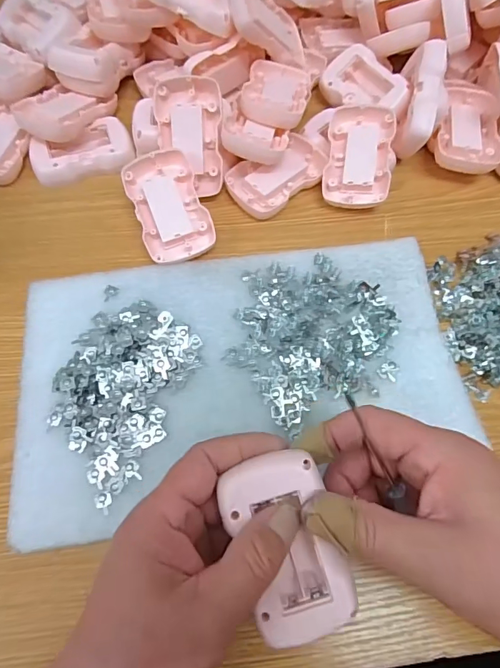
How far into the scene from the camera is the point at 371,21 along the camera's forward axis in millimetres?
423

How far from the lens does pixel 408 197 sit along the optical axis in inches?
15.13

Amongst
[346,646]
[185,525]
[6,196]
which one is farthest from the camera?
[6,196]

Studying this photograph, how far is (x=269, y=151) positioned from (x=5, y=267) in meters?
0.23

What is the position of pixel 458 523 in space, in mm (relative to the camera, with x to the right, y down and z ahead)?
(87, 79, 182)

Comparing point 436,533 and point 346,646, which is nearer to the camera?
point 436,533

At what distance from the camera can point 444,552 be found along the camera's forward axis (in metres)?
0.18

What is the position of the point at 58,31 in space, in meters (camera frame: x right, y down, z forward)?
(-0.174, -0.275, 0.397)

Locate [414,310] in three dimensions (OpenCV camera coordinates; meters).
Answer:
(0.125, -0.018, 0.331)

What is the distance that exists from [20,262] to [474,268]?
36.9cm

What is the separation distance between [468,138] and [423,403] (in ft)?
0.80

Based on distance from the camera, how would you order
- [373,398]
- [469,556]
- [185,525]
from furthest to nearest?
[373,398]
[185,525]
[469,556]

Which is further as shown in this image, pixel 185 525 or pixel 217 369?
pixel 217 369

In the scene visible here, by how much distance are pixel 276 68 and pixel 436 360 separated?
302 millimetres

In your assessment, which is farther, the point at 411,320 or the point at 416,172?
the point at 416,172

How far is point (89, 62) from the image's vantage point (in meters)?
0.37

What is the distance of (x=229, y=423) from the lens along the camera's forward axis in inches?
11.50

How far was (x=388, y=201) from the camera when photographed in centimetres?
38.1

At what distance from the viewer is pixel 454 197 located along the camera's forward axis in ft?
1.27

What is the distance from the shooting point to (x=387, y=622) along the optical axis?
25.5 cm

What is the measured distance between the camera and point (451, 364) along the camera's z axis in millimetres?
317

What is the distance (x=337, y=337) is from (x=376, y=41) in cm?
30.7

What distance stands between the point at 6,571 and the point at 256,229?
0.30 metres
